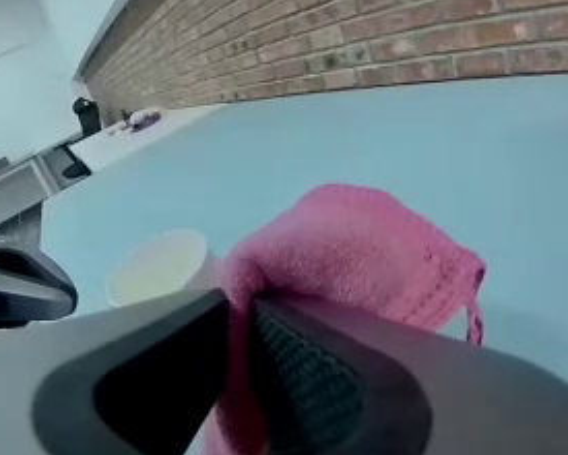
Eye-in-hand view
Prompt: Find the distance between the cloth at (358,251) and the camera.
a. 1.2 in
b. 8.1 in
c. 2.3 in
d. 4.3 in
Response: d.

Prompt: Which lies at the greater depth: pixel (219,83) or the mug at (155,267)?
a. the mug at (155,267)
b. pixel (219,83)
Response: b.

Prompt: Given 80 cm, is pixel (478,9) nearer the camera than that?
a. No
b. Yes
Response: b.

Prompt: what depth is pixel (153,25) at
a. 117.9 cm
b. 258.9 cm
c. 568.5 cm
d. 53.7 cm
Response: a.

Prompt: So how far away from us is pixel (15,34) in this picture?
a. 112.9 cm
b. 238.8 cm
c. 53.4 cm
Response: b.

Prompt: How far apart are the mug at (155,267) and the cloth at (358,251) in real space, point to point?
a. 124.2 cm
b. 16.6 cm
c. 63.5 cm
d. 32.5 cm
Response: b.

